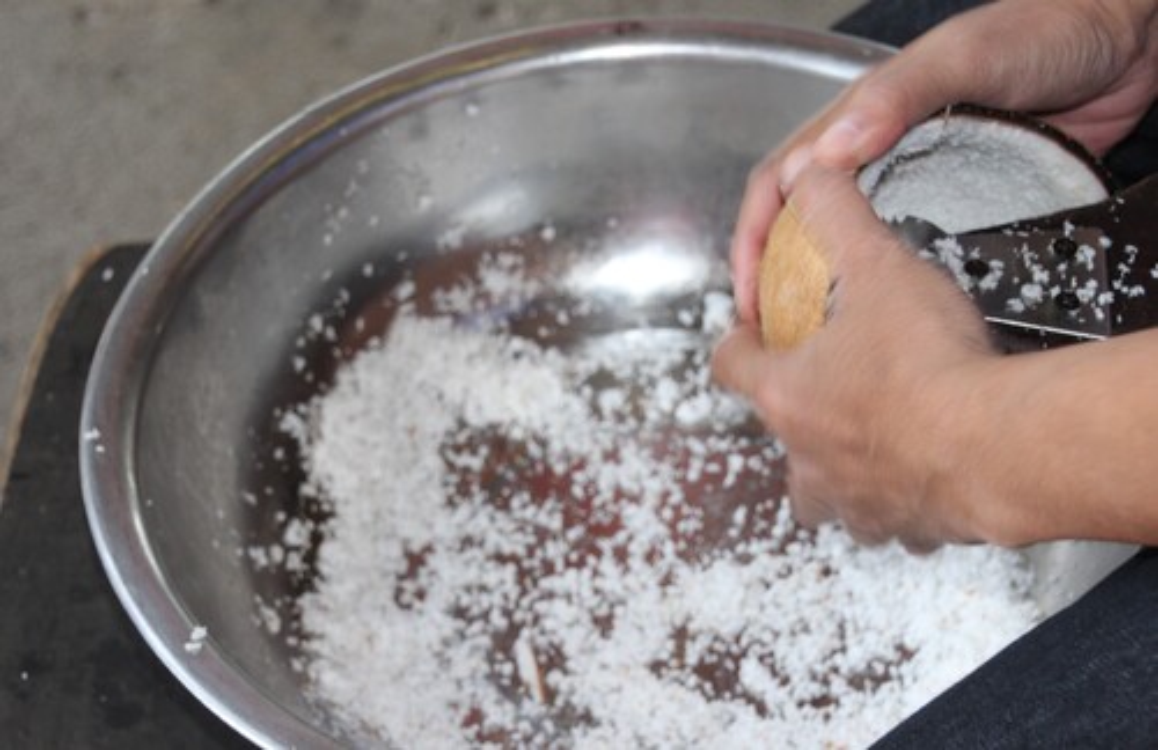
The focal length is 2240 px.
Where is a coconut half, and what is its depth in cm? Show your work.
Position in the image: (936, 193)
Endpoints: (760, 285), (1066, 137)
Apparent span = sqrt((1066 - 760)^2 + (285 - 137)^2) = 340 px
Physical span ≈ 11.0 cm
Distance = focal length * physical span / apparent span = 2240 * 11.0 / 340 = 72.5 cm
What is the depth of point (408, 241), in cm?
89.8
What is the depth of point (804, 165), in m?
0.700
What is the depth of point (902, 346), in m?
0.629
